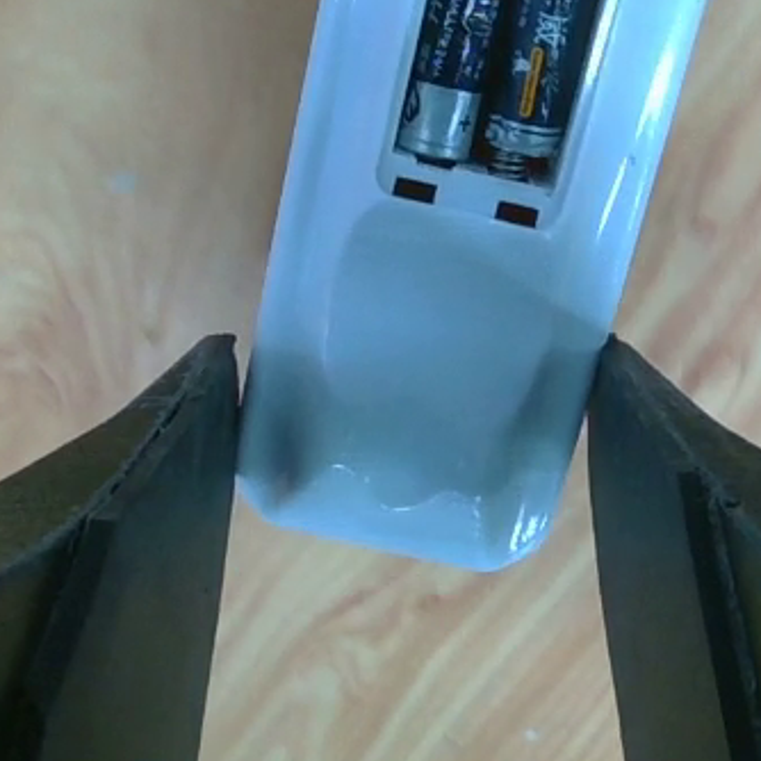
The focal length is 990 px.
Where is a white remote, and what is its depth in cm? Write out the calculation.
Location: (447, 301)
Edge pixels: (311, 54), (667, 135)
Apparent size = √((667 − 311)² + (135 − 54)²) = 365 px
True size ≈ 4.5 cm
Depth = focal length × true size ÷ apparent size = 990 × 4.5 ÷ 365 = 12.2 cm
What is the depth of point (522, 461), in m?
0.14
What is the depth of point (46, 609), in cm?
6.5
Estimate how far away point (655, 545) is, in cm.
10.6
